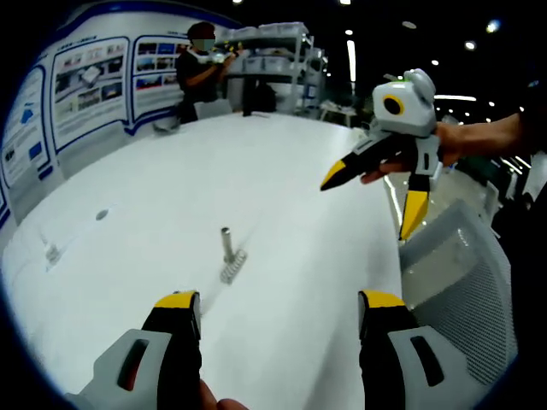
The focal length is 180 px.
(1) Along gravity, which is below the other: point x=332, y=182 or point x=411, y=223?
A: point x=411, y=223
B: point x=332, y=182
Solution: B
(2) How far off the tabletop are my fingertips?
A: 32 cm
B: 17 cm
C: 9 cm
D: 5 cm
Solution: C
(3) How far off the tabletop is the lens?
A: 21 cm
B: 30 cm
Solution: A
